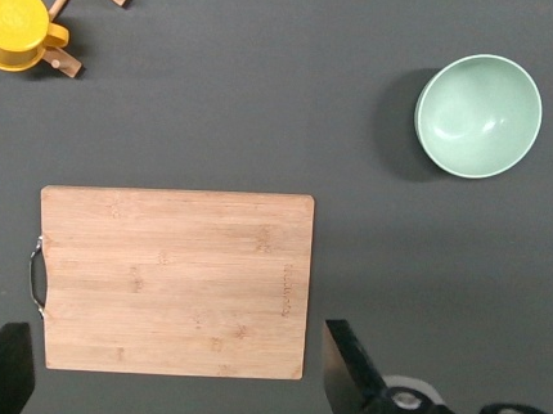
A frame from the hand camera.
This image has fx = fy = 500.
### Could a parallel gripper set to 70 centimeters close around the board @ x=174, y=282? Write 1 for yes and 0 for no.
1

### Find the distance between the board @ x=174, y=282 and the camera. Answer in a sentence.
The camera is separated from the board @ x=174, y=282 by 61.7 centimeters.

